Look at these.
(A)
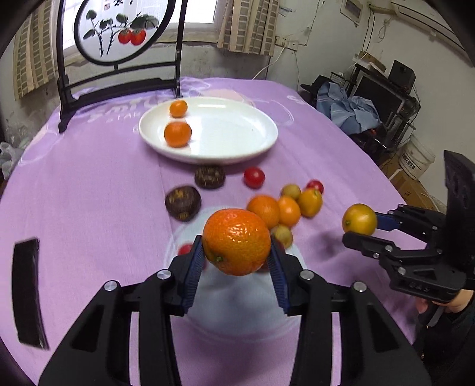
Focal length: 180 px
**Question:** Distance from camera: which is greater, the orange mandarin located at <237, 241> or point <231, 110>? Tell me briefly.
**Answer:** Point <231, 110>, I'd say.

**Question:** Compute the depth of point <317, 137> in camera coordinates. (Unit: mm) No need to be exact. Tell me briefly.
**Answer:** The camera is 399 millimetres from point <317, 137>.

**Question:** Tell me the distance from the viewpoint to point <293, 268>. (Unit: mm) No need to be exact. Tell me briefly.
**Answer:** I'd estimate 83 millimetres.

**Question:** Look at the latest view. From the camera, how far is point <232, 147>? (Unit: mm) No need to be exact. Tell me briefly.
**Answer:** Maybe 306 millimetres.

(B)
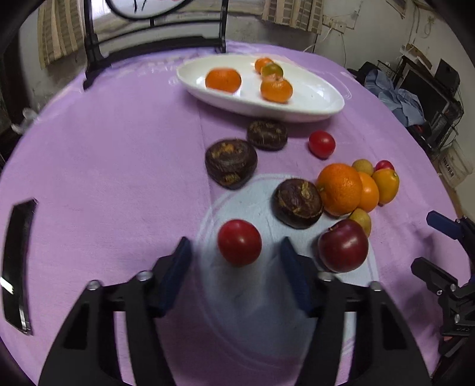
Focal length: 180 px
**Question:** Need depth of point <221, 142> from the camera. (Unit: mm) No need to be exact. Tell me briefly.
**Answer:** That's 151 millimetres.

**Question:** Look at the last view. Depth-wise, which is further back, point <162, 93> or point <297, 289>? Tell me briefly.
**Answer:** I think point <162, 93>.

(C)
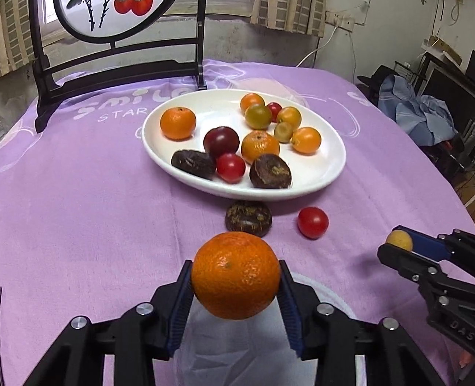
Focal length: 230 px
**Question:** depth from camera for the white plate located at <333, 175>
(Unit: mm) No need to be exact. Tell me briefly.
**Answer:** The white plate located at <333, 175> sits about 213 millimetres away.

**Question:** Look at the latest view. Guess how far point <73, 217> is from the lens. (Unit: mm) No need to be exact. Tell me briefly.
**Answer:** 193 millimetres, roughly.

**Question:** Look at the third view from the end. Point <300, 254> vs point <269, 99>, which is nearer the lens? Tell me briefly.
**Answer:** It looks like point <300, 254> is nearer.

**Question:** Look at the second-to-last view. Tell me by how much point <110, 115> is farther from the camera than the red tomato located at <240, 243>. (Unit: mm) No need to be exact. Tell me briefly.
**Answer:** About 92 millimetres further away.

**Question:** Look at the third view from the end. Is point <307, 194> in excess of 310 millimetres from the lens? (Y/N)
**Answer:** N.

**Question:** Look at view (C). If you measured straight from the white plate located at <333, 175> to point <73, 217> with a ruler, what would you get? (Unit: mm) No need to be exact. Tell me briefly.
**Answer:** Just about 275 millimetres.

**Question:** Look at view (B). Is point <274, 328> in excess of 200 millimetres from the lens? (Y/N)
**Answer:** N.

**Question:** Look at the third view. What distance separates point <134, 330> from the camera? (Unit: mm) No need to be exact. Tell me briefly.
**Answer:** Around 60 millimetres.

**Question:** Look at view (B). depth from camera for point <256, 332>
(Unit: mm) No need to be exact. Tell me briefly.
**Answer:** About 94 millimetres.

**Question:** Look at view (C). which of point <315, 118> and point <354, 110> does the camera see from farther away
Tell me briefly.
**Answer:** Point <354, 110> is the more distant one.

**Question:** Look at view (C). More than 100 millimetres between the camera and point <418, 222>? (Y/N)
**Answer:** Y.

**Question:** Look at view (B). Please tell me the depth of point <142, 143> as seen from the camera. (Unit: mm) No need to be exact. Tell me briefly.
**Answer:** 172 millimetres from the camera.

